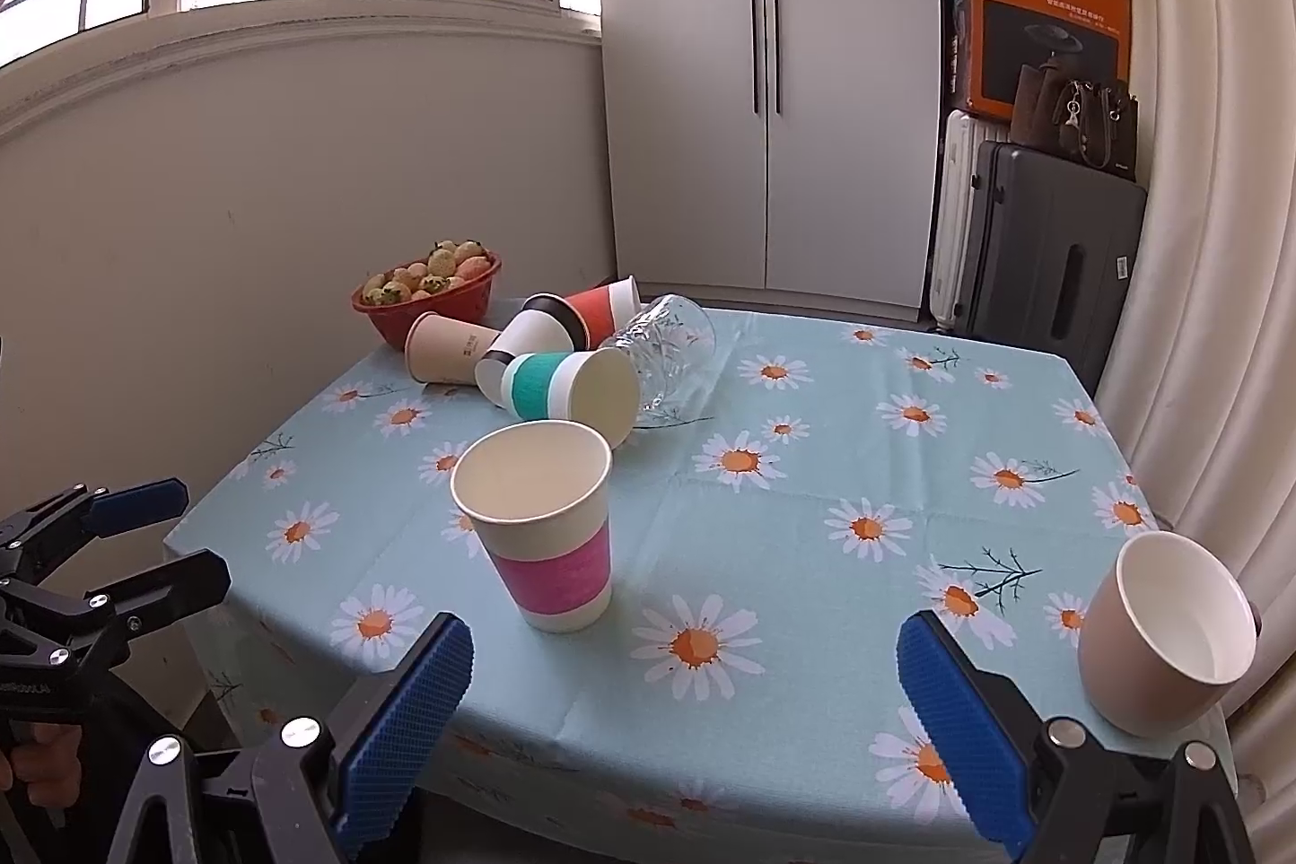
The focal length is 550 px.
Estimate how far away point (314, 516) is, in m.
0.356
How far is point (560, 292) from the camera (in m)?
1.532
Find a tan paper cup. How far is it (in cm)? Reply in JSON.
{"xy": [441, 350], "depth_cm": 46.2}
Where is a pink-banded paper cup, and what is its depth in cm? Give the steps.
Position in the image: (530, 484)
Endpoints: (530, 623), (531, 421)
Span in pixels = √((531 - 530)² + (623 - 421)²) = 202 px
Actual span ≈ 10.4 cm
Depth = focal length × actual span / span in pixels = 550 × 10.4 / 202 = 28.3 cm
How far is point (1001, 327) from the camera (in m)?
1.063
